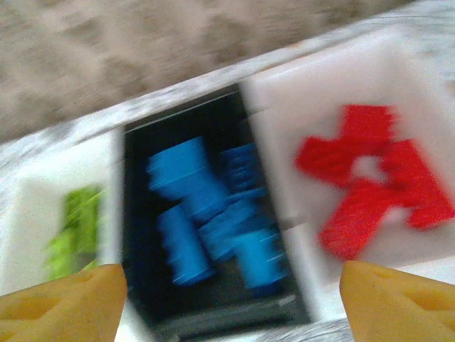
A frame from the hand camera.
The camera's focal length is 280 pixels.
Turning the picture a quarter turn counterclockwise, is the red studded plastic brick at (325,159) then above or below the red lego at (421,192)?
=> below
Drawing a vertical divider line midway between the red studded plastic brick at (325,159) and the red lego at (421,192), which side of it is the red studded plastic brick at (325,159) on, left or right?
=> left
